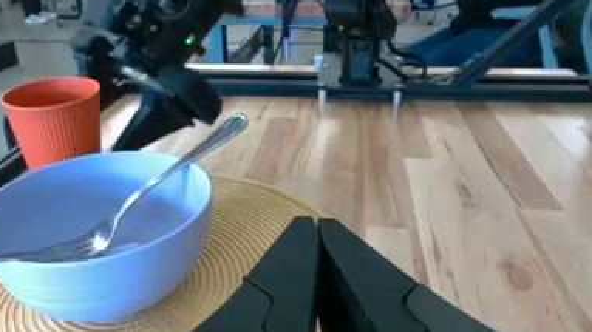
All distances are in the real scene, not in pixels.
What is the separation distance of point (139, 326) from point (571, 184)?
1.479 feet

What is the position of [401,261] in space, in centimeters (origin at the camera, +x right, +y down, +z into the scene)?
(8.5, 7.8, 41.4)

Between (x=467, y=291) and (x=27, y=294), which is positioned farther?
(x=467, y=291)

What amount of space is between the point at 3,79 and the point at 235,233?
4.513 metres

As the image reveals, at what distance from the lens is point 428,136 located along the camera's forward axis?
66.2 centimetres

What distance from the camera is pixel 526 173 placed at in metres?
0.559

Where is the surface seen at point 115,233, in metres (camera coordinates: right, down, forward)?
(-0.144, 0.054, 0.392)

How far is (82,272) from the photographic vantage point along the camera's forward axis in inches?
11.11

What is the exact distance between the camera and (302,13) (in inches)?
67.68

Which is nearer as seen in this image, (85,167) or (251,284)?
(251,284)

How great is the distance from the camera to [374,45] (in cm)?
74.2

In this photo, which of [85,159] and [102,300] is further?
[85,159]

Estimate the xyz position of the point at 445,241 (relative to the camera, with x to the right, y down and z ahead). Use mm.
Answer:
(129, 66, 440)

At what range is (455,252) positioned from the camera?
1.395 feet

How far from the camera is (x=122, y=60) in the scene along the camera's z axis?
1.474ft

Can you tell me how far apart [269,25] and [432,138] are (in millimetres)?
1319

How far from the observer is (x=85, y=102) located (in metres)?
0.445

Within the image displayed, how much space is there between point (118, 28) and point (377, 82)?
462 mm

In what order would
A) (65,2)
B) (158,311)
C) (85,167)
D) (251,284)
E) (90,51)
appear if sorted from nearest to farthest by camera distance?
(251,284)
(158,311)
(85,167)
(90,51)
(65,2)

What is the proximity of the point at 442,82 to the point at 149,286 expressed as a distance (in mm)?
619

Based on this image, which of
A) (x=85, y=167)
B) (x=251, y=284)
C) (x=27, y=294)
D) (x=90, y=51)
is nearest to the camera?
(x=251, y=284)

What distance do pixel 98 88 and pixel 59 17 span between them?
5551mm

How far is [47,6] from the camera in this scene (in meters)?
5.208
